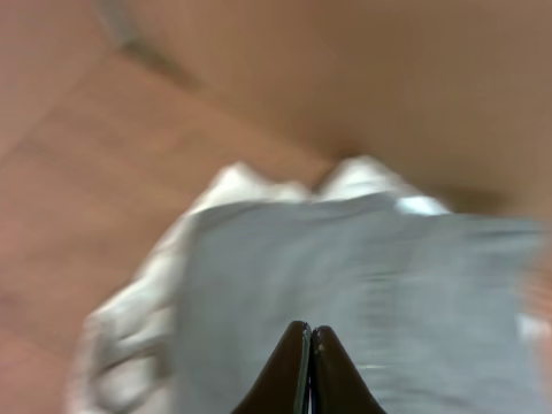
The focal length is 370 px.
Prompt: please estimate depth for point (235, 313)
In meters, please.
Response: 0.267 meters

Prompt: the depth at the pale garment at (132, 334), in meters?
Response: 0.303 meters

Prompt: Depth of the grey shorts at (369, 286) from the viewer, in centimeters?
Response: 26.3 centimeters

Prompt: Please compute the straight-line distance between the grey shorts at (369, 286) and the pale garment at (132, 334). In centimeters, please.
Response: 18.8 centimeters

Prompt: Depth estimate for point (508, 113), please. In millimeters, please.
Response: 205 millimeters

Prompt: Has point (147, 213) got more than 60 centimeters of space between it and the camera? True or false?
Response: False

